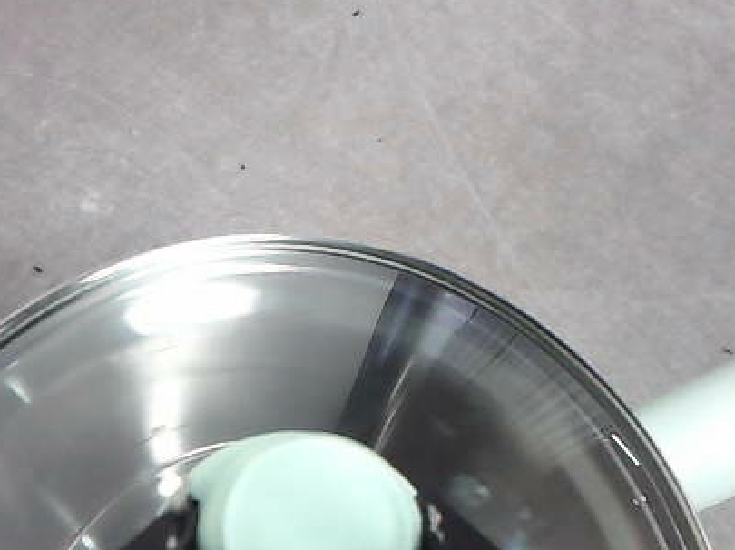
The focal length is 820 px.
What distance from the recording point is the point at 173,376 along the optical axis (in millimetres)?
171

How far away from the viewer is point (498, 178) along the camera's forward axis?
0.405 meters

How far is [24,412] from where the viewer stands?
0.515ft

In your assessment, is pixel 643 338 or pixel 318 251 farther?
pixel 643 338

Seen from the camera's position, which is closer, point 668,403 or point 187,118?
point 668,403

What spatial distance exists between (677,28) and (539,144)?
13.4 cm

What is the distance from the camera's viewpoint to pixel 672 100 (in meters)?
0.455

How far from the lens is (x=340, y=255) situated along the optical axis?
0.579ft

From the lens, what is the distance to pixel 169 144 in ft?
1.257

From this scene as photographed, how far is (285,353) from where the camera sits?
177 millimetres

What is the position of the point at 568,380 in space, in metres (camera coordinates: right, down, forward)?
(0.041, 0.022, 0.173)

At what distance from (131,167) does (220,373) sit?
223 millimetres

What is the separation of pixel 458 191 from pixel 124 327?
254 millimetres

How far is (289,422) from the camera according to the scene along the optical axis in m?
0.180

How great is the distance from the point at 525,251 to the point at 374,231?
6.9cm

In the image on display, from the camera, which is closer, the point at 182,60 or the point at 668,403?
the point at 668,403

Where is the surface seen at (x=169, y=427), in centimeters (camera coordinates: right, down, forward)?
(-4.3, 3.3, 17.3)
